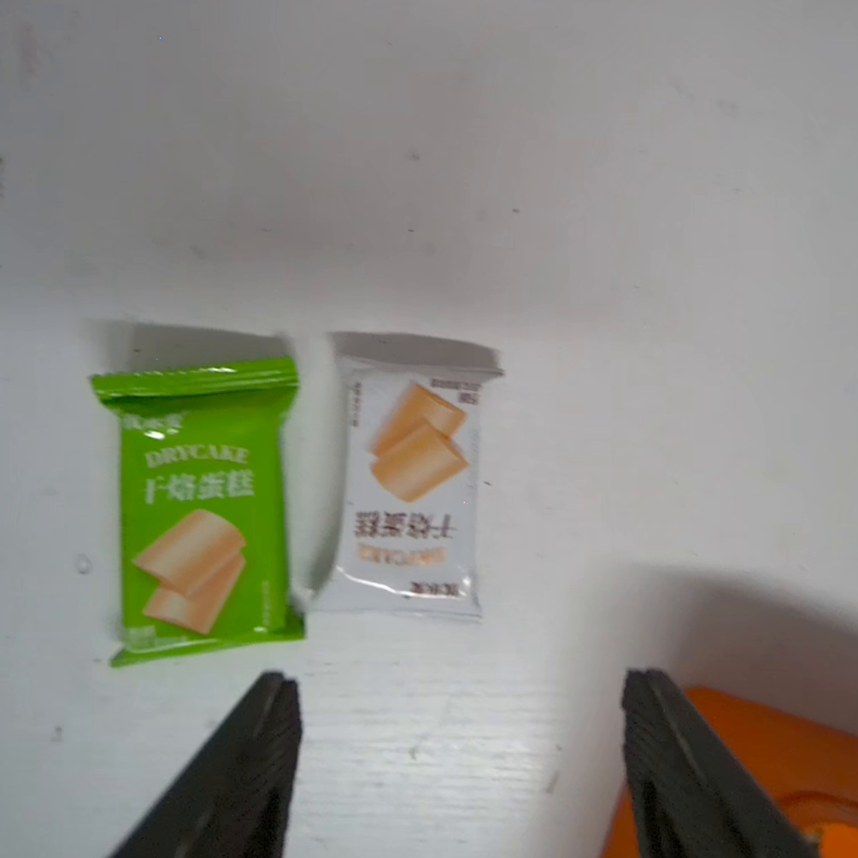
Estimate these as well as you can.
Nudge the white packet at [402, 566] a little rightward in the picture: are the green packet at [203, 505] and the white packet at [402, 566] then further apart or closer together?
Further apart

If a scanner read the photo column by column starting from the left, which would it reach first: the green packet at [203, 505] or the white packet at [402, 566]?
The green packet

